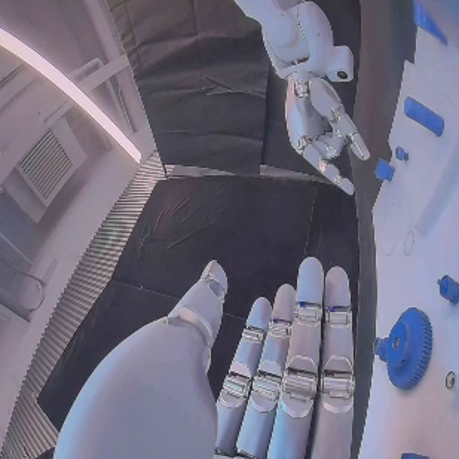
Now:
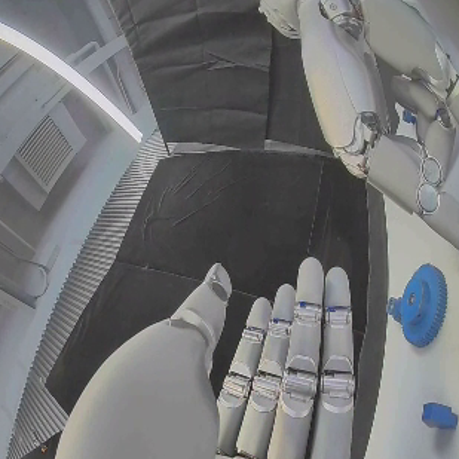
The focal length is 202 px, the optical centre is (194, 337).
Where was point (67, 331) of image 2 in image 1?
[61, 348]
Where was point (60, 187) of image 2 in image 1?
[58, 202]
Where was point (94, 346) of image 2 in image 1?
[87, 364]
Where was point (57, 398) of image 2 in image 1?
[48, 415]
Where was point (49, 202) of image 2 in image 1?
[48, 216]
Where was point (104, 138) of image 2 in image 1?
[104, 156]
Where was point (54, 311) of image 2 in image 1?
[48, 325]
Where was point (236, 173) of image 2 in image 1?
[232, 197]
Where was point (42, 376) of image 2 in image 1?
[34, 391]
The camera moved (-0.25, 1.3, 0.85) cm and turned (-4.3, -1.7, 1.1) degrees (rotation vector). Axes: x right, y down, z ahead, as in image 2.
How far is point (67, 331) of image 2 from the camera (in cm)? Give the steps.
Match in image 1: (61, 348)
Lens distortion: too large to triangulate
Estimated depth ≈ 135.9 cm
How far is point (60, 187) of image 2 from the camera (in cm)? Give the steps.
Match in image 1: (58, 202)
Lens distortion: too large to triangulate
Estimated depth ≈ 164.4 cm
